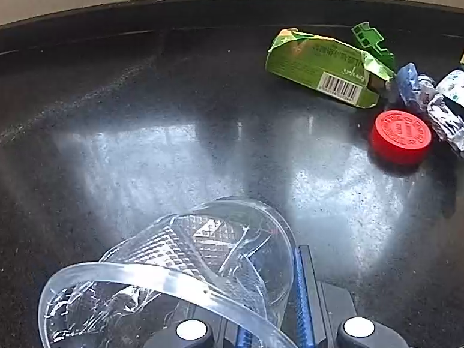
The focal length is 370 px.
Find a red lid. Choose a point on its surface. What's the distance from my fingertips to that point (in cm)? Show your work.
Where the fingertips would meet: pixel (269, 265), depth: about 13.1 cm
Red lid: pixel (401, 132), depth: about 29.1 cm
Ahead = object depth - fingertip depth = 29.1 - 13.1 = 16.0 cm
Right of the fingertips: about 10.8 cm
Down from the fingertips: about -6.5 cm
Total distance = sqrt(ahead^2 + right^2 + down^2) = sqrt(16.0^2 + 10.8^2 + (-6.5)^2) = 20.4 cm
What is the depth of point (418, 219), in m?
0.25
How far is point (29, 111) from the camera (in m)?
0.33
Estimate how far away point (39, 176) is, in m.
0.27
